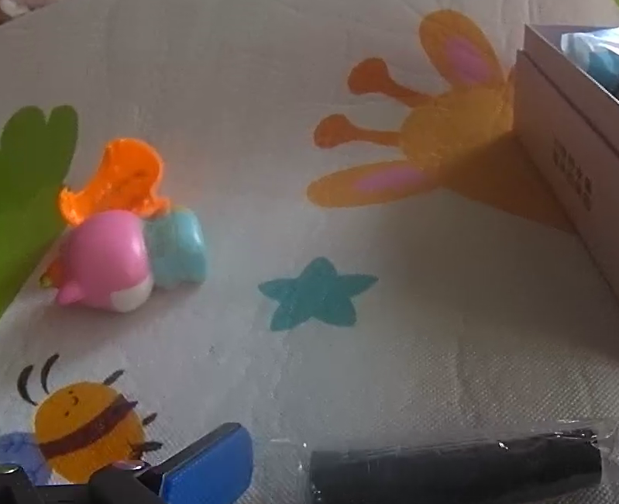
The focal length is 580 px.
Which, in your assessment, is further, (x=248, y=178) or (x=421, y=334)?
(x=248, y=178)

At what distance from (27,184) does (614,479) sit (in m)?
0.357

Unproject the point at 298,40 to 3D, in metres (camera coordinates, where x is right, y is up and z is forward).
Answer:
(-0.011, 0.137, 0.364)

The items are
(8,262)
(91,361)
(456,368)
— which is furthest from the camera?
(8,262)

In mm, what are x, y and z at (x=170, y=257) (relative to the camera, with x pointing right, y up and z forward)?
(-56, -2, 231)

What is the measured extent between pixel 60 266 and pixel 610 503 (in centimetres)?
21.9

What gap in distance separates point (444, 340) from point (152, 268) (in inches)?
4.67

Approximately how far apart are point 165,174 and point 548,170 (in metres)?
0.213

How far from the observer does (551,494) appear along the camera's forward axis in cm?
13.4

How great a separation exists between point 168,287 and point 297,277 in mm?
55

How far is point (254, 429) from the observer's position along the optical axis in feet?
0.591

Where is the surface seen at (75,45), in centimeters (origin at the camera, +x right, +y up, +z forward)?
(-17.5, 14.8, 37.8)

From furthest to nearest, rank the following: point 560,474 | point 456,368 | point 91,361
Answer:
point 91,361, point 456,368, point 560,474

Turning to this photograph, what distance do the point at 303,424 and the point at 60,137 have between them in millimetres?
279

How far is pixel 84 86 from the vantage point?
37.0cm

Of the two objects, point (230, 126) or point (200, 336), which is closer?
point (200, 336)

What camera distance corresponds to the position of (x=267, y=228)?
0.276 meters

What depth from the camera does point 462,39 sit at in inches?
14.09

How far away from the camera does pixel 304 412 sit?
7.20 inches

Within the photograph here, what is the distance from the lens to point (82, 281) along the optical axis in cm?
22.0

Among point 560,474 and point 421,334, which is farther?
point 421,334

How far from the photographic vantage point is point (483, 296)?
0.214 m

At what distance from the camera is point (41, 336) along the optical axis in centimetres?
23.3
